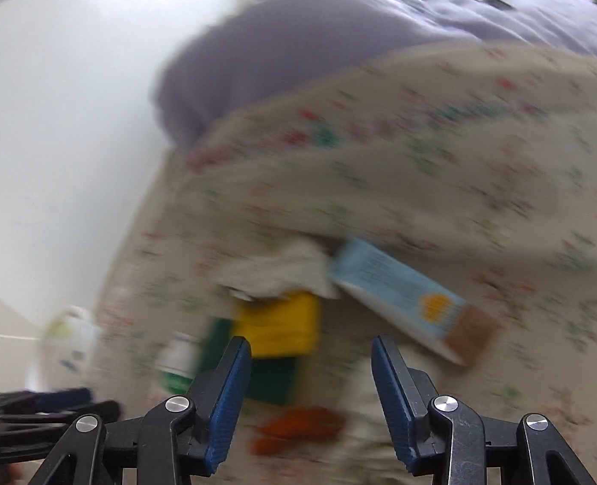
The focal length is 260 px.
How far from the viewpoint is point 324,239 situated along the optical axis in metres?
0.21

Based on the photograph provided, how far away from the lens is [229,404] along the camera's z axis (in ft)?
0.25

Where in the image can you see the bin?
(69, 342)

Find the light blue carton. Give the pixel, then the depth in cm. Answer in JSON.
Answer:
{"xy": [406, 299], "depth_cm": 15.7}

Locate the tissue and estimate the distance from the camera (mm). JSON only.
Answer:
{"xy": [278, 269], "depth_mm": 188}

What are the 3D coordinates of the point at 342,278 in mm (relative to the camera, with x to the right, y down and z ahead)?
(26, 21, 169)

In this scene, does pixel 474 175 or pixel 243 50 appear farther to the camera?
pixel 243 50

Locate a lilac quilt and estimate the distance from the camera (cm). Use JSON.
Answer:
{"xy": [312, 43], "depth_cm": 16.4}

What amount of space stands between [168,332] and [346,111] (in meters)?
0.24

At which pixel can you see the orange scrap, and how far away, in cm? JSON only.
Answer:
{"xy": [299, 432], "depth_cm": 15.7}

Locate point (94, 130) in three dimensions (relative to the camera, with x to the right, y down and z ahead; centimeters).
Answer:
(-57.2, -31.8, 61.2)

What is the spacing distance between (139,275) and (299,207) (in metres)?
0.22

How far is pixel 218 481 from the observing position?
0.483ft

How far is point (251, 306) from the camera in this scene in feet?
0.61

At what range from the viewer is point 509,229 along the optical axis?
0.484 ft

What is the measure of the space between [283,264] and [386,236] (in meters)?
0.07

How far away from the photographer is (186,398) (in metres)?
0.07

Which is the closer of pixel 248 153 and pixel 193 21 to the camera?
pixel 248 153

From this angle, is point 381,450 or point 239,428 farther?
point 239,428

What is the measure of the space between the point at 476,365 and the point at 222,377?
0.524ft

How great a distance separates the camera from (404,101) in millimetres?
151

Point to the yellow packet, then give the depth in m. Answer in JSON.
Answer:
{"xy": [278, 325], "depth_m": 0.172}

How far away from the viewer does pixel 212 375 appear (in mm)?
84
